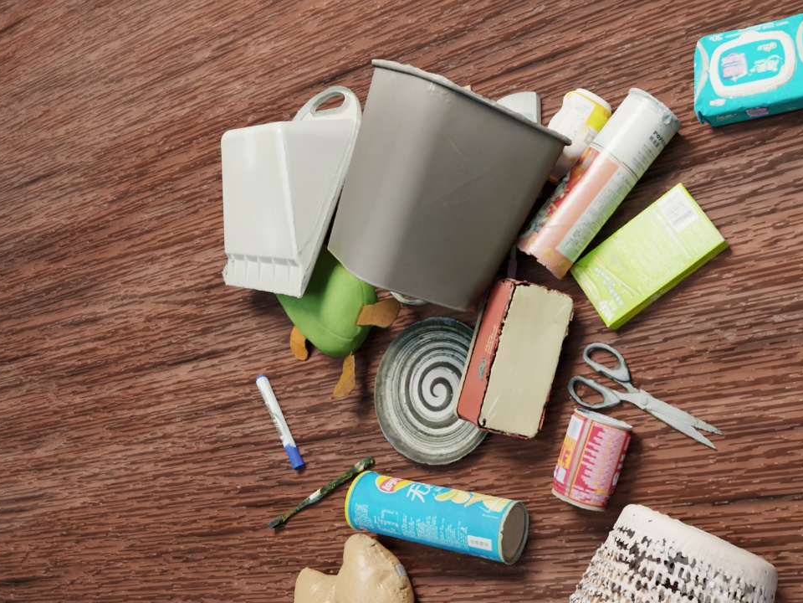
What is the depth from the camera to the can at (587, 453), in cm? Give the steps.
Edges: (604, 415), (576, 506)
Actual size across the line of sight: about 10.1 cm
Apparent size = sqrt((604 - 576)^2 + (506 - 415)^2) = 95 px
Focal length: about 770 px
Depth = focal length * actual size / apparent size = 770 * 10.1 / 95 = 81.9 cm
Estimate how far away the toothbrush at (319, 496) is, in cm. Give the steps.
Edges: (268, 528), (373, 458)
Actual size across the line of sight: about 16.5 cm
Apparent size = sqrt((373 - 268)^2 + (528 - 458)^2) = 126 px
Depth = focal length * actual size / apparent size = 770 * 16.5 / 126 = 100.8 cm
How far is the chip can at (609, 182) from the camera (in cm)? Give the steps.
Edges: (661, 102), (538, 262)
Actual size across the line of sight: about 22.4 cm
Apparent size = sqrt((661 - 538)^2 + (262 - 102)^2) = 202 px
Depth = focal length * actual size / apparent size = 770 * 22.4 / 202 = 85.4 cm
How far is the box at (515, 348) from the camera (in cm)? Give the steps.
Edges: (533, 283), (491, 432)
Actual size across the line of sight: about 17.2 cm
Apparent size = sqrt((533 - 491)^2 + (432 - 283)^2) = 155 px
Depth = focal length * actual size / apparent size = 770 * 17.2 / 155 = 85.4 cm
